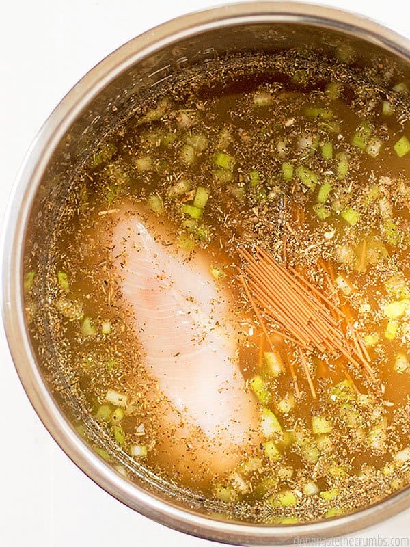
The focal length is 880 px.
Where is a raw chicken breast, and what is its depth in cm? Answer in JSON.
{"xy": [186, 350], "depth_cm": 38.7}
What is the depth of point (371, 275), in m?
0.387
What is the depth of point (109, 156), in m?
0.382
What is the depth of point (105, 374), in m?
0.385
